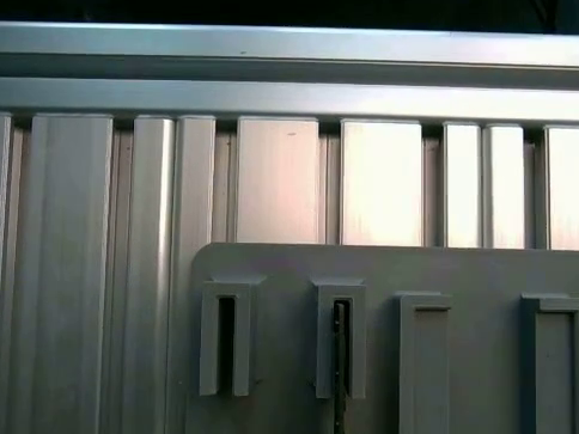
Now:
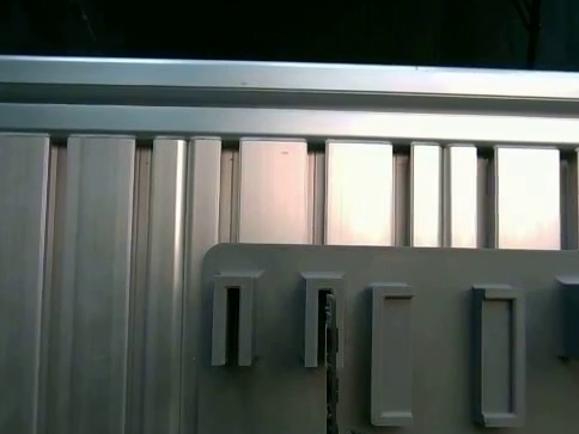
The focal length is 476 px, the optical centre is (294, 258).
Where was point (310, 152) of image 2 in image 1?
[322, 134]
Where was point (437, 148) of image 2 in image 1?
[475, 129]
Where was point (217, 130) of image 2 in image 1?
[210, 108]
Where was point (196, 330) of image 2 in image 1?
[184, 349]
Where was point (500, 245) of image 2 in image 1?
[553, 246]
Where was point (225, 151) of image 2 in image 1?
[220, 133]
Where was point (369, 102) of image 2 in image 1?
[392, 74]
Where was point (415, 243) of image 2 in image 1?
[450, 243]
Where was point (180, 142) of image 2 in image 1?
[166, 122]
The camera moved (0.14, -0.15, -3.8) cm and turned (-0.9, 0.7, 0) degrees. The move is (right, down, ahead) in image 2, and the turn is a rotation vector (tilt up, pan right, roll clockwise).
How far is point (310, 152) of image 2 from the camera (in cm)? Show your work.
Same point in image 1: (322, 134)
Lens distortion: small
With the camera's turn undone = (322, 134) rotated by (0.9, -0.7, 0) degrees = (316, 126)
Parallax in y = 126 - 152 = -26 px
Pixels from centre = 126 - 258 = -132 px
Depth = (focal length * move down - pixels from centre * move ahead) / parallax = (476 * (-0.15) - (-132) * (-3.8)) / (-26) = (-71.4 - 501.6) / (-26) = -573 / (-26) = 22.0 cm
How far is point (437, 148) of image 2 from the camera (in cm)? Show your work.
Same point in image 1: (475, 129)
Lens distortion: small
With the camera's turn undone = (475, 129) rotated by (0.9, -0.7, 0) degrees = (469, 122)
Parallax in x = 469 - 437 = 32 px
Pixels from centre = 469 - 294 = 175 px
Depth = (focal length * move right - pixels from centre * move ahead) / parallax = (476 * 0.14 - 175 * (-3.8)) / 32 = (66.64 - (-665)) / 32 = 731.64 / 32 = 22.9 cm
